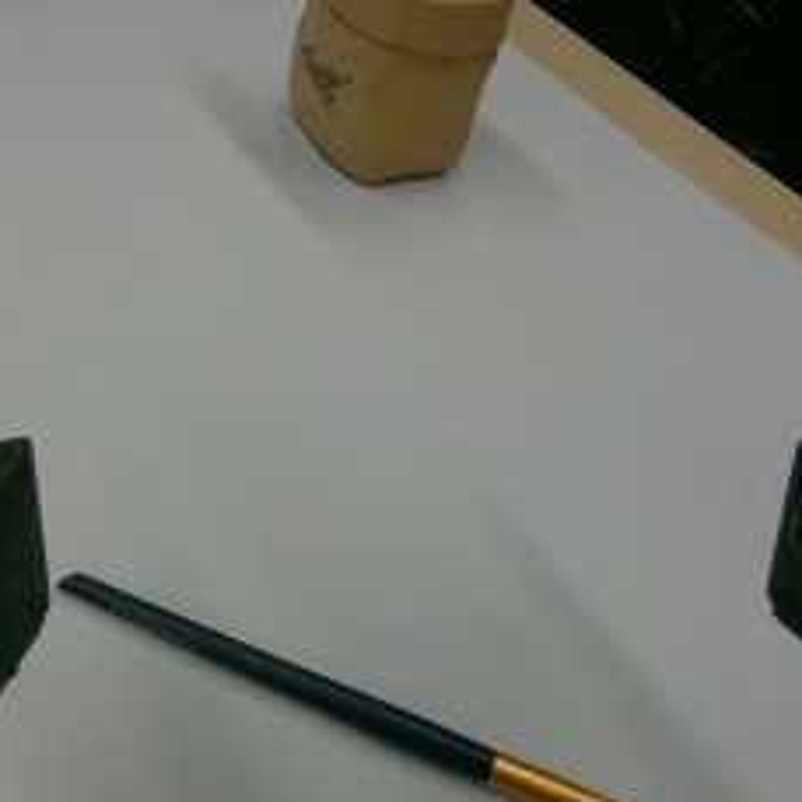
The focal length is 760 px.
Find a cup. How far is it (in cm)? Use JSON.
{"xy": [397, 78], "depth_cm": 27.7}
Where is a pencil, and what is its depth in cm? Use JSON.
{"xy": [302, 684], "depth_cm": 17.2}
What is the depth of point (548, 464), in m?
0.234
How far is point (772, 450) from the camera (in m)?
0.256
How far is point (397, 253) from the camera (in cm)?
28.7
